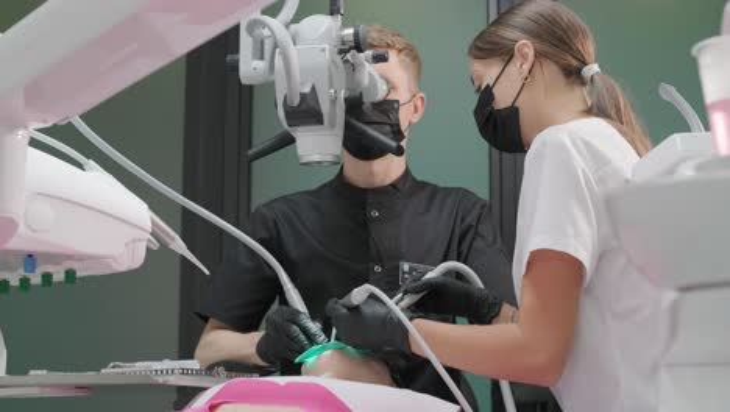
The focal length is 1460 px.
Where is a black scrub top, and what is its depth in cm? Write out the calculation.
Location: (357, 255)
Endpoints: (214, 273), (498, 236)
Span in the image = sqrt((498 - 214)**2 + (273 - 236)**2) = 286 px
Real span ~ 53.3 cm
Depth = focal length * real span / span in the image = 1460 * 53.3 / 286 = 272.1 cm
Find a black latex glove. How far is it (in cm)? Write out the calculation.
Location: (456, 300)
Endpoints: (404, 287), (499, 309)
Span in the image = sqrt((499 - 404)**2 + (309 - 287)**2) = 98 px
Real span ~ 14.4 cm
Depth = focal length * real span / span in the image = 1460 * 14.4 / 98 = 214.5 cm
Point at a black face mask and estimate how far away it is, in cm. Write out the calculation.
Location: (499, 119)
Endpoints: (499, 71), (507, 152)
Span in the image = sqrt((507 - 499)**2 + (152 - 71)**2) = 81 px
Real span ~ 13.6 cm
Depth = focal length * real span / span in the image = 1460 * 13.6 / 81 = 245.1 cm
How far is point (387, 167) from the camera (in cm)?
280.0
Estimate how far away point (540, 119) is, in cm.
230.2
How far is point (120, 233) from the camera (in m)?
1.95
